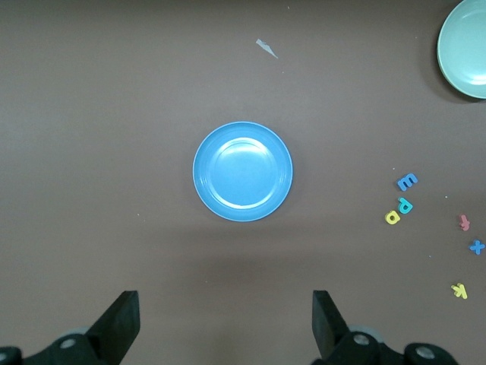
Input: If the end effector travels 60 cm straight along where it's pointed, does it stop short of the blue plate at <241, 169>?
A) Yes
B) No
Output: B
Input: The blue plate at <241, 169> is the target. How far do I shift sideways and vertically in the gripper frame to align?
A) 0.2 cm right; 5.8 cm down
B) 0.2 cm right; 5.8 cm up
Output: B
